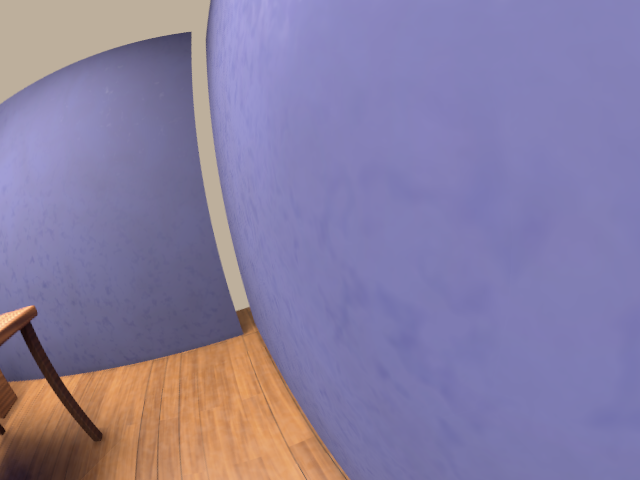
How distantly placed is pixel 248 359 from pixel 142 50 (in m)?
2.245

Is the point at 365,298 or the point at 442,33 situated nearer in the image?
the point at 442,33

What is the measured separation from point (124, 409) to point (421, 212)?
1.672 meters

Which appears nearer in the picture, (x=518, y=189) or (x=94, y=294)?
(x=518, y=189)

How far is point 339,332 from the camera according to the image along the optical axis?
292 mm

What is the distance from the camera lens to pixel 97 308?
112.6 centimetres

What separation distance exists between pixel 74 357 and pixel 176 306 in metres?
1.082

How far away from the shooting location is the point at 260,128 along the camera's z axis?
38.8 centimetres

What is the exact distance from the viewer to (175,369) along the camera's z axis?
1.236 meters

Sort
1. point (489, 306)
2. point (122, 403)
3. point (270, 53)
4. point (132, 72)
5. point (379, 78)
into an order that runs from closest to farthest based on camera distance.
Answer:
point (489, 306), point (379, 78), point (270, 53), point (122, 403), point (132, 72)

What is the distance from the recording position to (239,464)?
0.621m

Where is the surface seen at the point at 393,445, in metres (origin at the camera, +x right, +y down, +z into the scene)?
(0.095, 0.265, 0.226)

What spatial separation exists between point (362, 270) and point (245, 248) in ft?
2.744

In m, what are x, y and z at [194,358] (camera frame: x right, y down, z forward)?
(-0.845, 0.798, 1.359)

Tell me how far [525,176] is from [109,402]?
6.115 feet

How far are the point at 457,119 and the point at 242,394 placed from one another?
4.425 ft

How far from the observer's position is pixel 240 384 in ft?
3.643

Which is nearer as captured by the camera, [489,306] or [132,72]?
[489,306]

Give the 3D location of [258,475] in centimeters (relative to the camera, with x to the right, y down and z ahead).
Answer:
(-22.5, 86.3, 57.5)

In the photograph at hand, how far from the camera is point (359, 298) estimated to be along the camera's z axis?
0.742 ft

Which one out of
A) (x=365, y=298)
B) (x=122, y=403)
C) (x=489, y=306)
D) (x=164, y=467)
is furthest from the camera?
(x=122, y=403)

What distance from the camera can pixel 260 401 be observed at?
0.982 m

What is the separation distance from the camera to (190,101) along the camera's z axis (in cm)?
126.7
